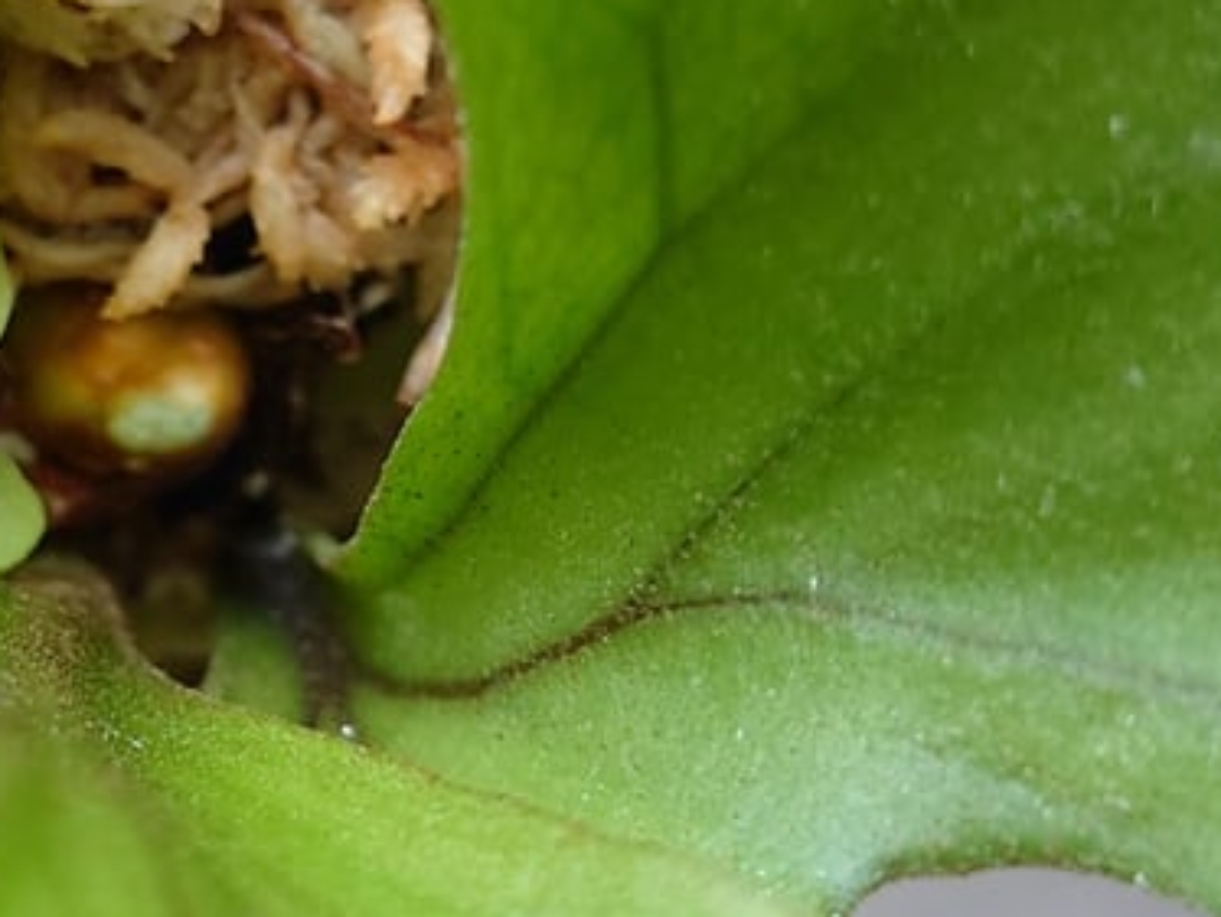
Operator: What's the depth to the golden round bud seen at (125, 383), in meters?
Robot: 0.18
